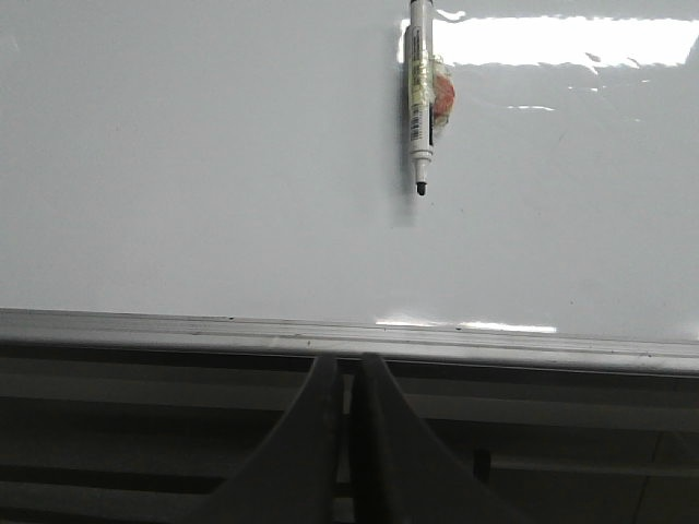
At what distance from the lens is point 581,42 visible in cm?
37.0

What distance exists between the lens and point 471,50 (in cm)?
36.8

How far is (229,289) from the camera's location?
1.072 feet

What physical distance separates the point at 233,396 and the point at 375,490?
0.290 m

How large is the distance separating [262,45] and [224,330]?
7.55 inches

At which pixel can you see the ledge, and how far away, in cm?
(220, 329), 31.9 cm

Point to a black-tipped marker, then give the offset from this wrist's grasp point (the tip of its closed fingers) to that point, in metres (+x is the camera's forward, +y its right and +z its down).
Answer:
(421,104), offset (0.215, 0.044, -0.117)

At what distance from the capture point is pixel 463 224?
0.338 metres

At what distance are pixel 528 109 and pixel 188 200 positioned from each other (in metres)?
0.228

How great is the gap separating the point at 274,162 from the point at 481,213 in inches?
5.34

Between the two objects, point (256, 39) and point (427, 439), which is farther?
point (256, 39)

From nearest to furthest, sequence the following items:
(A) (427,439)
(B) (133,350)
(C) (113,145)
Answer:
(A) (427,439), (B) (133,350), (C) (113,145)

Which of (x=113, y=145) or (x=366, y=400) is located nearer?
(x=366, y=400)

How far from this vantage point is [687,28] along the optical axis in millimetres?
374

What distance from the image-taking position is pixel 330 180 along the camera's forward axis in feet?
1.129

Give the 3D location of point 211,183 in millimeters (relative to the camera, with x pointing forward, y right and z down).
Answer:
(342, -88, -36)

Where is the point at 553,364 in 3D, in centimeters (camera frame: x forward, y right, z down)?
(31.7, 11.9, 7.3)

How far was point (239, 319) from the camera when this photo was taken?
1.056ft

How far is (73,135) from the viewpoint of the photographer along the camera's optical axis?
13.73 inches
